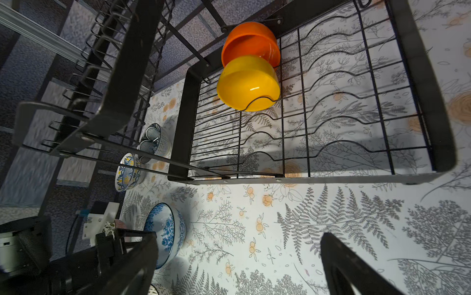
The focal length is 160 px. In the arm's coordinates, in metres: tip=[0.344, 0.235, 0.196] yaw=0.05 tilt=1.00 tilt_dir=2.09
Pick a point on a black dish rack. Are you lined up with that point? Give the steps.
Black dish rack: at (432, 102)
Where the gripper would land if lowered vertically: (313, 230)
Offset right in the picture: about 0.143 m
Offset up in the picture: about 0.115 m
Picture right, in the arm's axes = (cos(yaw), sin(yaw)) = (cos(0.05), sin(0.05)) = (0.999, 0.050)
Picture up, in the arm's axes = (-sin(yaw), cos(yaw)) = (-0.050, 0.999)
Move = offset right * picture right + offset up * picture up = 0.143 * (0.999, 0.050) + 0.115 * (-0.050, 0.999) = (0.137, 0.122) m
New position = tip + move = (0.344, 0.235) + (0.137, 0.122) = (0.481, 0.357) m
Length of the move = sqrt(0.137^2 + 0.122^2) = 0.183 m
Lined up (within 0.02 m)? 0.183 >= 0.02, so no
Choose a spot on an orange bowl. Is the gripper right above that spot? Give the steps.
Orange bowl: at (249, 41)
Where the gripper would land if lowered vertically: (313, 230)
Offset right in the picture: about -0.049 m
Offset up in the picture: about 0.312 m
Picture right, in the arm's axes = (cos(yaw), sin(yaw)) = (cos(0.05), sin(0.05)) = (0.999, 0.050)
Picture up, in the arm's axes = (-sin(yaw), cos(yaw)) = (-0.050, 0.999)
Move = offset right * picture right + offset up * picture up = -0.049 * (0.999, 0.050) + 0.312 * (-0.050, 0.999) = (-0.065, 0.309) m
New position = tip + move = (0.344, 0.235) + (-0.065, 0.309) = (0.279, 0.544) m
Length of the move = sqrt((-0.065)^2 + 0.309^2) = 0.316 m
Lined up (within 0.02 m)? 0.316 >= 0.02, so no
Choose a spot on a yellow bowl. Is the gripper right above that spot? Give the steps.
Yellow bowl: at (247, 84)
Where the gripper would land if lowered vertically: (313, 230)
Offset right in the picture: about -0.066 m
Offset up in the picture: about 0.232 m
Picture right, in the arm's axes = (cos(yaw), sin(yaw)) = (cos(0.05), sin(0.05)) = (0.999, 0.050)
Picture up, in the arm's axes = (-sin(yaw), cos(yaw)) = (-0.050, 0.999)
Move = offset right * picture right + offset up * picture up = -0.066 * (0.999, 0.050) + 0.232 * (-0.050, 0.999) = (-0.078, 0.228) m
New position = tip + move = (0.344, 0.235) + (-0.078, 0.228) = (0.266, 0.463) m
Length of the move = sqrt((-0.078)^2 + 0.228^2) = 0.241 m
Lined up (within 0.02 m)? 0.241 >= 0.02, so no
